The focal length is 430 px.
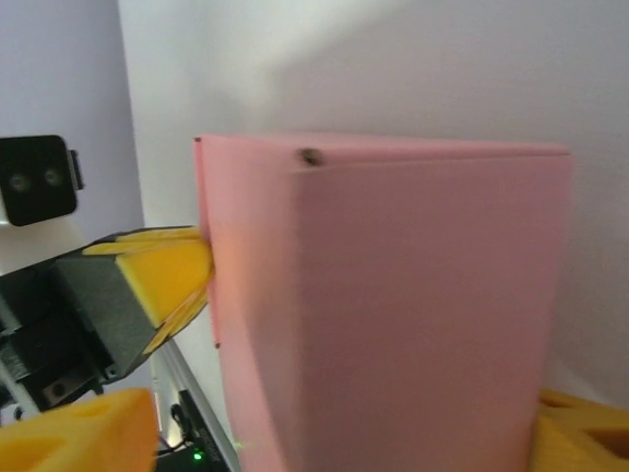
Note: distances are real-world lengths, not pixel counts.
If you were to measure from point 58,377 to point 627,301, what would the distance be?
196mm

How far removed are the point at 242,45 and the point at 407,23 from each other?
0.378 ft

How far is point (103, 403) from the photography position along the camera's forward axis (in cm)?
8.1

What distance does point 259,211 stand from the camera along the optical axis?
0.070 metres

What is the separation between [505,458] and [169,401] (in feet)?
1.923

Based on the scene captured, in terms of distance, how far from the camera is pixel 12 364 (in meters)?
0.166

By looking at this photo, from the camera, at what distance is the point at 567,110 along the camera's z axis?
87mm

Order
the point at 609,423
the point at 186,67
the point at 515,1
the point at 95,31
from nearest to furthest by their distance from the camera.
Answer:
the point at 609,423, the point at 515,1, the point at 186,67, the point at 95,31

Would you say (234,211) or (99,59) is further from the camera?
(99,59)

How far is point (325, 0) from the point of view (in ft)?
0.490

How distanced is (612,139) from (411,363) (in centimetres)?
6.0

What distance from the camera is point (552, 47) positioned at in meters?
0.087

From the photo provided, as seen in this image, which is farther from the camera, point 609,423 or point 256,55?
point 256,55

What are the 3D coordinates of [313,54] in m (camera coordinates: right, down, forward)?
(0.000, -0.068, 0.161)

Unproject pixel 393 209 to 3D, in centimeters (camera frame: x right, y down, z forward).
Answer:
(1.0, -0.3, 5.5)

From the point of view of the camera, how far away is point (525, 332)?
6.6cm

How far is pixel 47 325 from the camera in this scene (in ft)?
0.564

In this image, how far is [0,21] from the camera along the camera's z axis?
1.469ft

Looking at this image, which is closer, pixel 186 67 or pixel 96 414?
pixel 96 414

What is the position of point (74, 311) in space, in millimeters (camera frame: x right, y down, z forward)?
(-98, 31, 174)

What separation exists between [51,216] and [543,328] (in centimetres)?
21.1

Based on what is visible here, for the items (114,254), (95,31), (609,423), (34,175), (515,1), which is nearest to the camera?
(609,423)

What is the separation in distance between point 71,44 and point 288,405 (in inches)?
21.80
